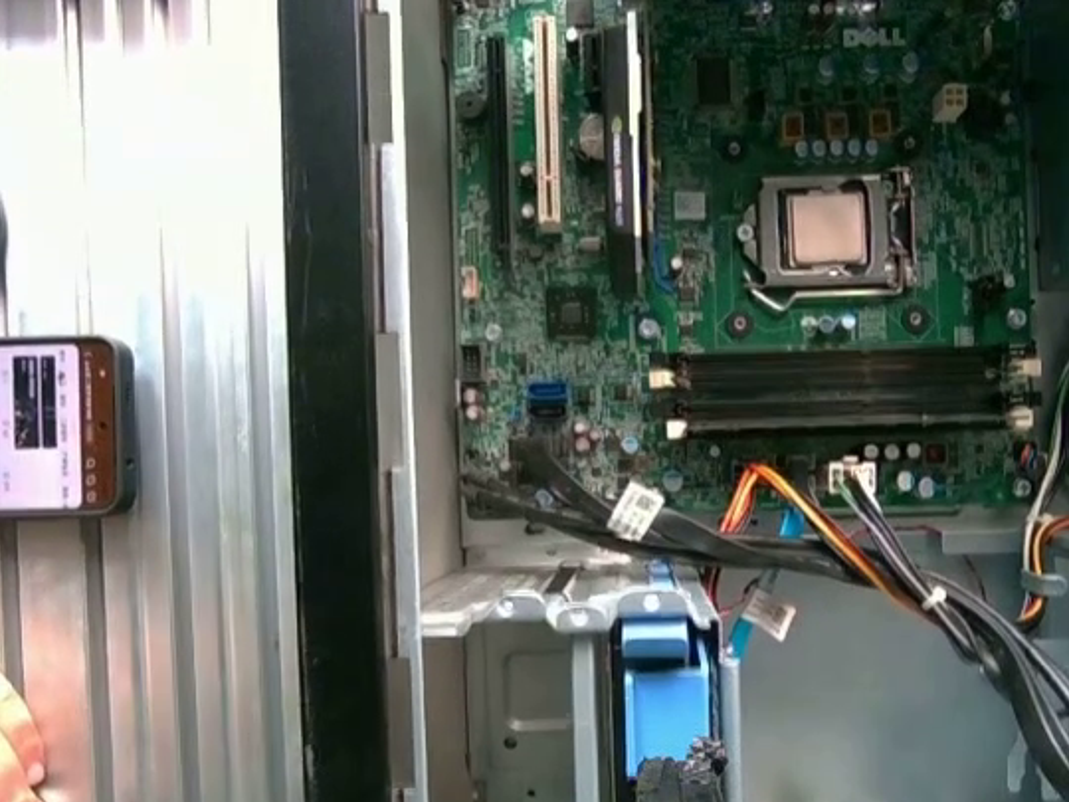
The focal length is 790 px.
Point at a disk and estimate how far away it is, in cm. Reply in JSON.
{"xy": [658, 713], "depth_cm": 19.4}
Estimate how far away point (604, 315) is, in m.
0.333
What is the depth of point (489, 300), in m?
0.333
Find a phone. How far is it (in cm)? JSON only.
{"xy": [58, 426], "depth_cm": 33.8}
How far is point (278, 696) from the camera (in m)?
0.352
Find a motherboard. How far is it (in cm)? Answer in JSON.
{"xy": [788, 238], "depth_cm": 32.8}
